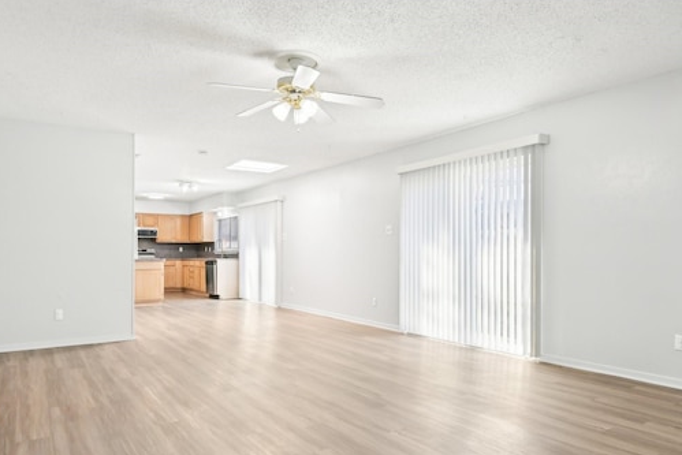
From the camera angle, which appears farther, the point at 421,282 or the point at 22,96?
the point at 421,282

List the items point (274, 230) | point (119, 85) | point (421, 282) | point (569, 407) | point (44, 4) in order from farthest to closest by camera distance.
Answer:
point (274, 230) → point (421, 282) → point (119, 85) → point (569, 407) → point (44, 4)

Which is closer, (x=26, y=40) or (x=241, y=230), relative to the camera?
(x=26, y=40)

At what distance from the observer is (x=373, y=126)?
5494mm

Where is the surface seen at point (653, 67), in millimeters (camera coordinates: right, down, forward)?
(2488, -1268, 3920)

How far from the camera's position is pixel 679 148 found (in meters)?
3.92

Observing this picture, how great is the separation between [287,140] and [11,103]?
306 centimetres

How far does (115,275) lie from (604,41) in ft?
17.6

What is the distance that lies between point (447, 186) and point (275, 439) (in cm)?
398

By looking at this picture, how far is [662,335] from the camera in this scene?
12.8 ft

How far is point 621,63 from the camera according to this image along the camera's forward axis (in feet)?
12.5

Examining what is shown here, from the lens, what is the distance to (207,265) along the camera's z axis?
11053mm

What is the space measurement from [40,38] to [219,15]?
1.35 meters

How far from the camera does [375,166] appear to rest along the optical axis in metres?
7.02

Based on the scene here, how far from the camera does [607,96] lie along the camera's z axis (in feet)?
14.4

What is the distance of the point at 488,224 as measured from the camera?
5.21 m

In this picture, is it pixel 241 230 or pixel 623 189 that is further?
pixel 241 230

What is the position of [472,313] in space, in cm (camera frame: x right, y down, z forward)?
(150, 100, 537)

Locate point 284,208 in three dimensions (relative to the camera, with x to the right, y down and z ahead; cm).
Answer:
(-114, -37, 912)

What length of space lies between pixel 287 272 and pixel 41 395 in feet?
19.3

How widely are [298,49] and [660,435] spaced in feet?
11.2

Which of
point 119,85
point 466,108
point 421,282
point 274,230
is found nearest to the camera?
point 119,85

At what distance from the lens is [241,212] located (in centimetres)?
1062
